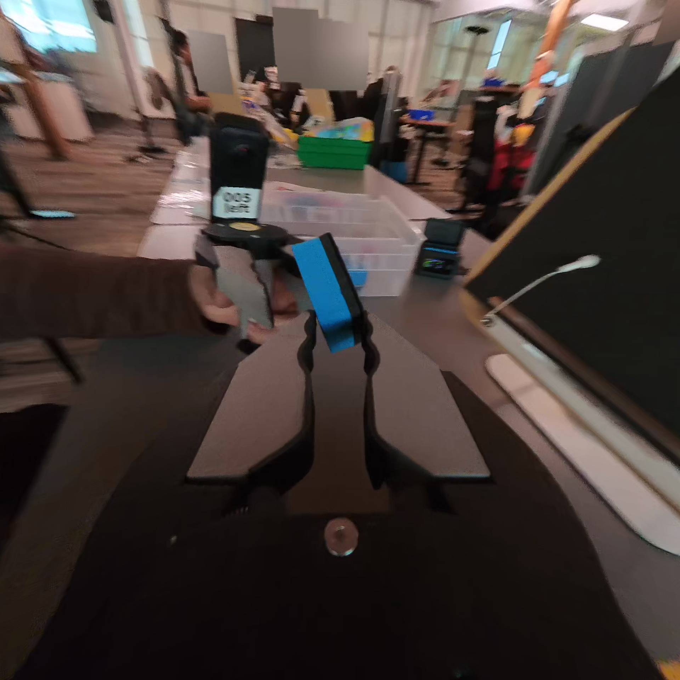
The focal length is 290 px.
Q1. How far back from the lens is the green bin @ 333,151? Answer in a sentence.
A1. The green bin @ 333,151 sits about 111.2 cm away.

Q2. What's the distance to pixel 566,394 from the camera position? Tell me briefly.
A2. Estimated at 22.1 cm.

Q3. Which one is less deep in the scene, pixel 596,10 or pixel 199,250? Answer in a sentence.
A3. Pixel 199,250 is nearer the lens.

